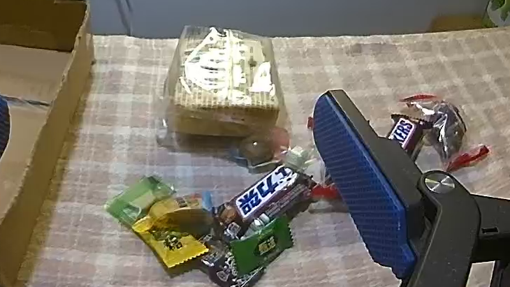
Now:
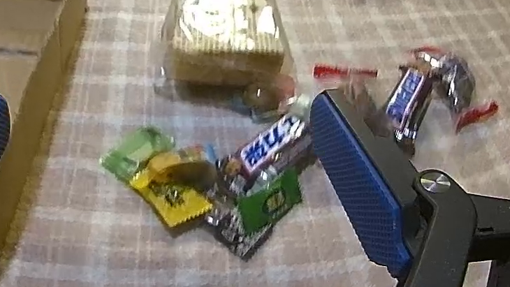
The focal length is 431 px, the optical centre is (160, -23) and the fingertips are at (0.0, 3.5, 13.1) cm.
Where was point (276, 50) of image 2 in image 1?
[271, 106]
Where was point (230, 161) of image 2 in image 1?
[226, 209]
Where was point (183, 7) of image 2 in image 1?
[184, 63]
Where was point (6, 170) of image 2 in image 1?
[18, 211]
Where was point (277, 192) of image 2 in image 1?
[269, 238]
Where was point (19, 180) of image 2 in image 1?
[30, 221]
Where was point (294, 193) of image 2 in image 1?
[285, 238]
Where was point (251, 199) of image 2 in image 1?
[244, 243]
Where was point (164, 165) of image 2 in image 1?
[164, 212]
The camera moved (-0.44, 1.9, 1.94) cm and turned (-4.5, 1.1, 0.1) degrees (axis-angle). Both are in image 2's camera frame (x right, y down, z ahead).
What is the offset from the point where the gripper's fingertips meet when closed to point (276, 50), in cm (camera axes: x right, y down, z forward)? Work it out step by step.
Same point in image 1: (271, 106)
Lens distortion: too large to triangulate
Depth ≈ 28.9 cm
Right of the camera ≈ 8.1 cm
Down from the camera ≈ 5.1 cm
Offset = (right, down, depth) - fingertips = (8.1, 5.1, 28.9) - (0.0, 3.5, 13.1) = (8.1, 1.6, 15.8) cm
Between the fingers? no
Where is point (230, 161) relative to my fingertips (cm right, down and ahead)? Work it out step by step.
Same point in image 1: (226, 209)
Lens distortion: too large to triangulate
Depth ≈ 24.6 cm
Right of the camera ≈ 4.4 cm
Down from the camera ≈ 11.4 cm
Offset = (right, down, depth) - fingertips = (4.4, 11.4, 24.6) - (0.0, 3.5, 13.1) = (4.4, 7.9, 11.5) cm
Between the fingers? no
